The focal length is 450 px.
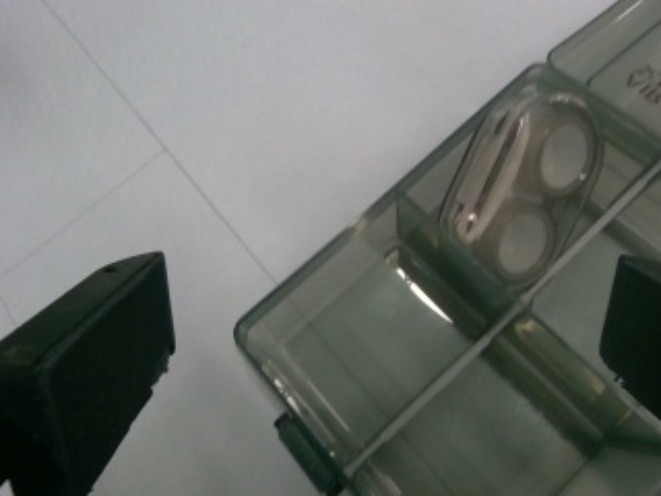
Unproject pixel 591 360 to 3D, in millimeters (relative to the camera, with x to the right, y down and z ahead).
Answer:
(88, 38, 147)

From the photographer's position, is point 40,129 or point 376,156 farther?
point 40,129

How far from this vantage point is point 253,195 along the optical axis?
190 mm

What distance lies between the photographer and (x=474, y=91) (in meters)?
0.191

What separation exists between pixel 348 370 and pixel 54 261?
0.134m

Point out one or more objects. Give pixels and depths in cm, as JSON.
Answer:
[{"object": "box", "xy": [321, 342], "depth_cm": 16.4}, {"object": "small oval case", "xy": [521, 191], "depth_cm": 13.7}]

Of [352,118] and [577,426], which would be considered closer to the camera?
[577,426]

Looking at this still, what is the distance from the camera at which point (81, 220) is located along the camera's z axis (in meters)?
0.198

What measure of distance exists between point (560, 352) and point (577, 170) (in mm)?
60

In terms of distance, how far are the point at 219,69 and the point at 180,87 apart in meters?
0.021

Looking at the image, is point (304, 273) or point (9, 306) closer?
point (304, 273)

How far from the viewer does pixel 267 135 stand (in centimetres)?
19.9

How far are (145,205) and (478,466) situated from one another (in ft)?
0.538

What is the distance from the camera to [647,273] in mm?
79

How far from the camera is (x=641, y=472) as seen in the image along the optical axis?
13.3 centimetres

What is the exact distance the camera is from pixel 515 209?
0.452 ft

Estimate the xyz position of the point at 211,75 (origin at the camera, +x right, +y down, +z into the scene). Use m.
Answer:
(-0.056, -0.082, 0.214)

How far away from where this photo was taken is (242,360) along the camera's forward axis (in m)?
0.167
